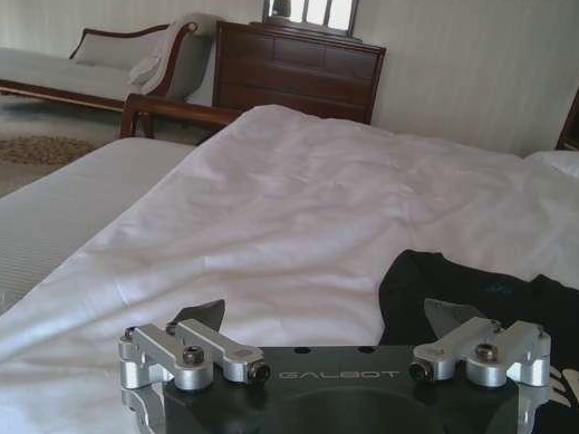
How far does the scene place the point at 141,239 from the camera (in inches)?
23.78

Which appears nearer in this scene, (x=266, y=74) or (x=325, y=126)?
(x=325, y=126)

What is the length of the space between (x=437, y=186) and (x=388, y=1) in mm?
2648

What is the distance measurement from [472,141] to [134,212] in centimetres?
338.7

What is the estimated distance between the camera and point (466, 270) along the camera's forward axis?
670 mm

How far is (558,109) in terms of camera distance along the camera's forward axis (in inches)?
132.20

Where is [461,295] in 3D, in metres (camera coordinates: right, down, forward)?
(0.240, 0.109, 0.608)

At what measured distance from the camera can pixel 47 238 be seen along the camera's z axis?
0.942 m

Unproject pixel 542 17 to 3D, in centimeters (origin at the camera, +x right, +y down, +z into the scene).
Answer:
(186.1, -146.9, 312.5)

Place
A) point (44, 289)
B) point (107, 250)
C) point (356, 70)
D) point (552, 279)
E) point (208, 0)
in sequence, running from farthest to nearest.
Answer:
point (208, 0) → point (356, 70) → point (552, 279) → point (107, 250) → point (44, 289)

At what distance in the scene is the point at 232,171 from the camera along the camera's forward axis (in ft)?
3.048

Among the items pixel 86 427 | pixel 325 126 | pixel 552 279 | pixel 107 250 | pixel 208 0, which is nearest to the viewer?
pixel 86 427

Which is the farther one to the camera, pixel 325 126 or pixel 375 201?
pixel 325 126

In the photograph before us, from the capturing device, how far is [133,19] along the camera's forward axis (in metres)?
3.439

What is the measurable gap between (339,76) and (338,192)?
89.57 inches

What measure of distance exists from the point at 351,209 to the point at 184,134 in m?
2.817

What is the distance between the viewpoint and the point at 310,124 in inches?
57.30

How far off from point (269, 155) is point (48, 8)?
3355 millimetres

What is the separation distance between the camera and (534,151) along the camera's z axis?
348.2 centimetres

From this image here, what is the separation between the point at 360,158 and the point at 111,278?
0.803 meters

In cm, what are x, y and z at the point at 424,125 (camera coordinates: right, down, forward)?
(109.5, -74.3, 351.8)

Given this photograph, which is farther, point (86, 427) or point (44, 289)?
point (44, 289)

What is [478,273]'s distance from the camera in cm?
66.5
